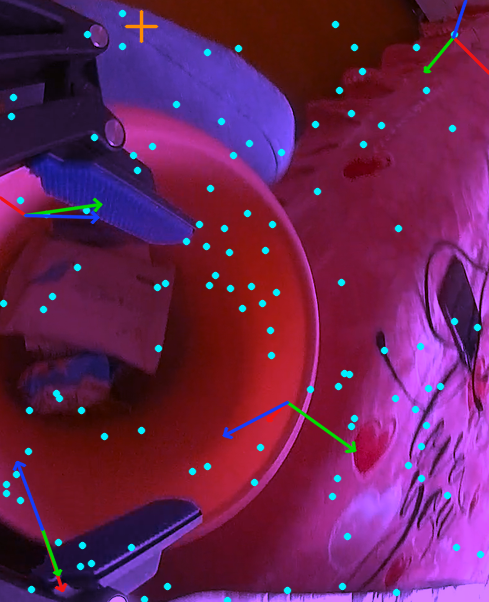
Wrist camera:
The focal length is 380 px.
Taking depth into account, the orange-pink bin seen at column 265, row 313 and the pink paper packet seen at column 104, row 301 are 0.132 m apart.
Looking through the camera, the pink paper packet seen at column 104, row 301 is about 0.287 m away.
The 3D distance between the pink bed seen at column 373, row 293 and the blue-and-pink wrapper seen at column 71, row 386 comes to 0.258 m.
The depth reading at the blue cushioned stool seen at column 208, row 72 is 0.208 m.
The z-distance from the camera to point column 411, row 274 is 0.322 m.
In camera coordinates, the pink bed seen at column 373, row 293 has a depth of 0.308 m.
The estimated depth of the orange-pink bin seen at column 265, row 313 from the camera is 0.239 m.
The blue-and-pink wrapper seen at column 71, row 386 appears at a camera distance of 0.273 m.
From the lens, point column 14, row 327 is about 0.253 m away.
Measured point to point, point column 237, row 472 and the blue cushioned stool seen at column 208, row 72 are 0.247 m apart.
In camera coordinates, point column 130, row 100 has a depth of 0.207 m.
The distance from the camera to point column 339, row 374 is 0.279 m.
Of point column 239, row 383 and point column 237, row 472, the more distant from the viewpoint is point column 239, row 383.
